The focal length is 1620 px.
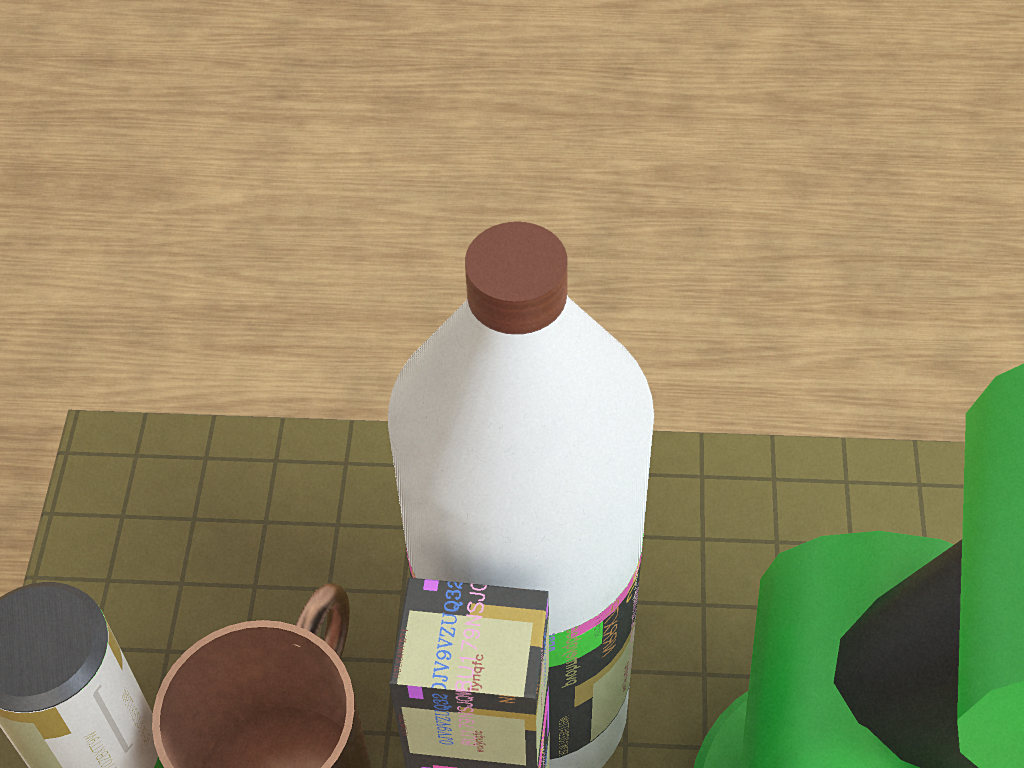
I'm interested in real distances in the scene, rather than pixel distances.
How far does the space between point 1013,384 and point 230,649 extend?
33.9 centimetres

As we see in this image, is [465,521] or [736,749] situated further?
[736,749]

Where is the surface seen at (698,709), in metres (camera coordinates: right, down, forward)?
(0.083, 0.145, 0.722)

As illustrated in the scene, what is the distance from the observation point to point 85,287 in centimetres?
179.5

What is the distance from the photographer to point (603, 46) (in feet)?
6.555

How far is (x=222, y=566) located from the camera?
76.8 cm

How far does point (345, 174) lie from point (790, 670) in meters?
1.389

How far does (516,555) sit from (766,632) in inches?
4.81

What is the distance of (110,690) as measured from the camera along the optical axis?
61.4cm

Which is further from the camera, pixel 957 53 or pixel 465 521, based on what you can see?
pixel 957 53

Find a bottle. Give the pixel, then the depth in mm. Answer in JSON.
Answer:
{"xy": [533, 471], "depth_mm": 501}

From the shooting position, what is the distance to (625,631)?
0.618 meters

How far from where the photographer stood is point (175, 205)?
6.109ft

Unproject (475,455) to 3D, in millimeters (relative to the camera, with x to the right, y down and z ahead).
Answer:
(-11, 22, 501)

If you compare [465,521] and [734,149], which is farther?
[734,149]

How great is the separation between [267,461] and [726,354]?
38.92 inches

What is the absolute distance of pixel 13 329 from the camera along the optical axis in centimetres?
176.3

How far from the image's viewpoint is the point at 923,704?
514 mm
